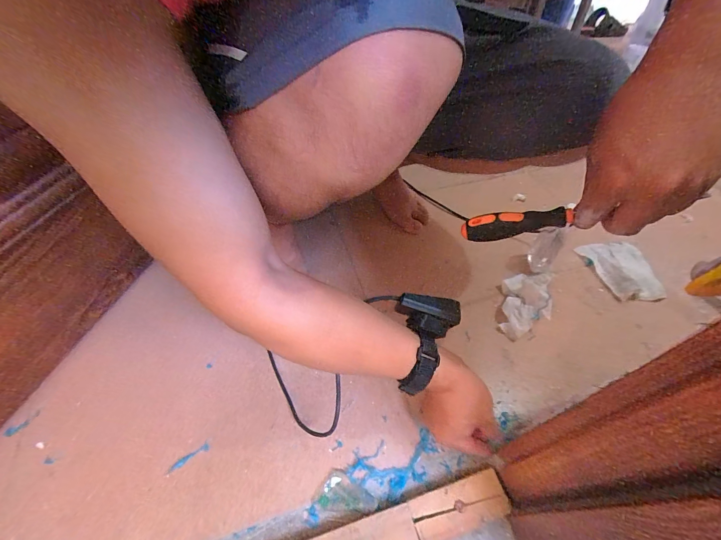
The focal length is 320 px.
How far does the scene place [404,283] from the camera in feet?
1.926

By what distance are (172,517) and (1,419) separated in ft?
0.927

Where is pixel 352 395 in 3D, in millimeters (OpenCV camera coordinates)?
(-12, 175, 443)

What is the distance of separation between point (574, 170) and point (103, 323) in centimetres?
92.2

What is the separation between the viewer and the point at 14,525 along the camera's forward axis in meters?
0.354

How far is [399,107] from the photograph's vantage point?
0.573 ft

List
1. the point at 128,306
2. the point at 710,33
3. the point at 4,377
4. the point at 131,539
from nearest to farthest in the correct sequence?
the point at 710,33
the point at 131,539
the point at 4,377
the point at 128,306

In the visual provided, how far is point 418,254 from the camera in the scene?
0.628 metres

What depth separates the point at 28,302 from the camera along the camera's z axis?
419mm

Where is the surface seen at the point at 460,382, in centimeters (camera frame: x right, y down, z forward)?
(11.1, 12.5, 35.2)

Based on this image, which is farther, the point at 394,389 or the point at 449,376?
the point at 394,389

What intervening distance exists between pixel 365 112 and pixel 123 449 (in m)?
0.500

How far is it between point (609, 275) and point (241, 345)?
0.644 meters

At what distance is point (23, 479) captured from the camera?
377mm

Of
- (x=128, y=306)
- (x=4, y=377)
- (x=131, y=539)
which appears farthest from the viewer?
(x=128, y=306)

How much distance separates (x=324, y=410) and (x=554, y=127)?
463 mm

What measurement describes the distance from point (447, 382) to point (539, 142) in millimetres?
314

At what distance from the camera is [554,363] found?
19.86 inches

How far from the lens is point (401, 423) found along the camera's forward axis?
0.427 metres

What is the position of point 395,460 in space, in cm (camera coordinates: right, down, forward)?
(4.4, 23.8, 39.7)

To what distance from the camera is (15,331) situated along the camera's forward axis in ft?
1.357

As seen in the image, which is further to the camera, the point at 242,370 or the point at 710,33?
the point at 242,370

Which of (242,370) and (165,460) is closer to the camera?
(165,460)
